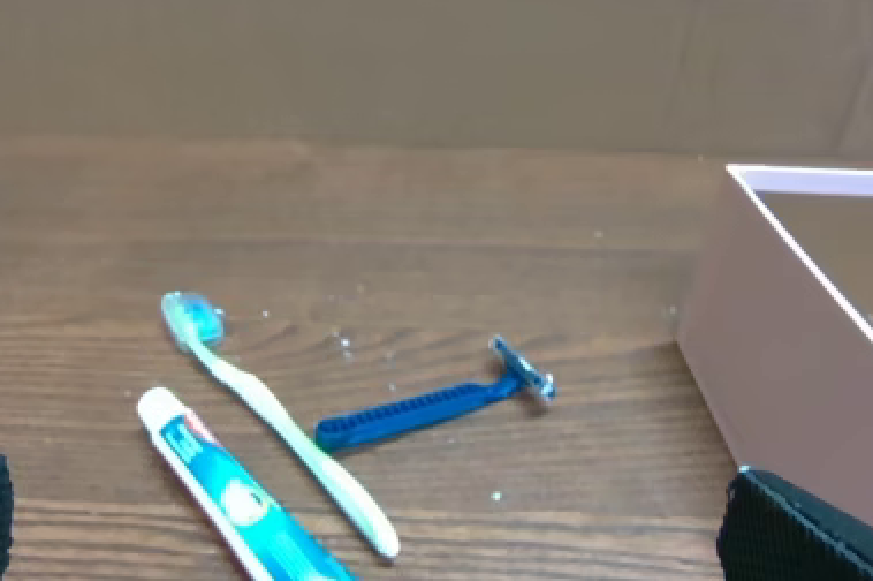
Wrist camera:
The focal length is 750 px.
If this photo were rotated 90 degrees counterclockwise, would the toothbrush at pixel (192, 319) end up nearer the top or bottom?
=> bottom
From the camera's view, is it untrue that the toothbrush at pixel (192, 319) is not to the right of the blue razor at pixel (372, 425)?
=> no
